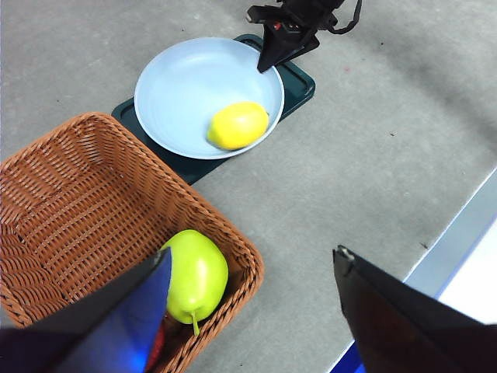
what's the in-plane offset to the black tray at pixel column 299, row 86 from the tool tip's line
Use mm.

right 68 / up 27

In gripper terms, how much left/right and up/down until the tool tip points at the large green stemmed fruit (mm)?

left 53 / down 110

how much do we shift the wrist sideways to center the fingers on the yellow lemon
Use mm.

left 19

what's the side-to-side gap from the fingers to the brown wicker basket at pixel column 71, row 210
Use mm.

left 216

Along the approach axis, how far is the large green stemmed fruit ahead of the jaws (mm)? Number only.

154

How far should I advance the hand so its fingertips are level with the yellow lemon (mm)? Number only.

311

